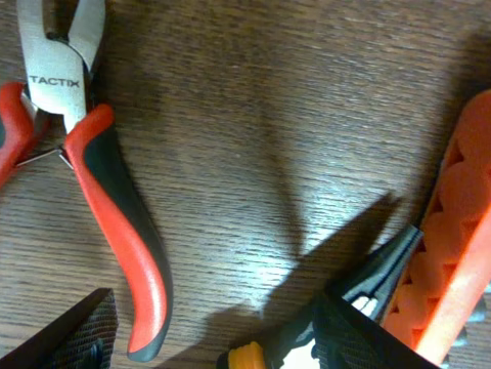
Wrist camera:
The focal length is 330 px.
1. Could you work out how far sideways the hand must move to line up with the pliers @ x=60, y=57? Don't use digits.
Left three centimetres
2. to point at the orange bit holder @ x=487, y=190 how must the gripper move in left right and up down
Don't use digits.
Right seven centimetres and up four centimetres
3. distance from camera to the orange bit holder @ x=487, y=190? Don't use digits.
Eight centimetres
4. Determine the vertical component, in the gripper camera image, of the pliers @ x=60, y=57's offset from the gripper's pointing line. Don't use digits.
Up seven centimetres
